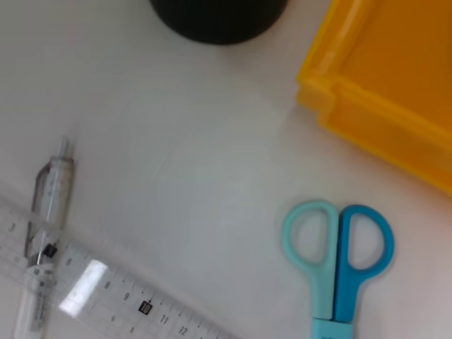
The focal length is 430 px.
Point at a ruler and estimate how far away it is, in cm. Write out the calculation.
Pixel: (102, 296)
Edges: (85, 323), (118, 267)
Apparent size = sqrt((118 - 85)**2 + (323 - 267)**2) = 65 px
Physical size ~ 2.8 cm
Depth = focal length * physical size / apparent size = 430 * 2.8 / 65 = 18.5 cm
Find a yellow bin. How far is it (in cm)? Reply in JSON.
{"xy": [376, 74], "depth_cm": 22.1}
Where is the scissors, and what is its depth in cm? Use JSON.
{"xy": [335, 282], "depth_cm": 20.1}
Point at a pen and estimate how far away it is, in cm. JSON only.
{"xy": [54, 179], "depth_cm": 20.4}
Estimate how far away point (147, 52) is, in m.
0.225
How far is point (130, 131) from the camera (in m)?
0.216
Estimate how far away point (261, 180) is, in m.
0.211
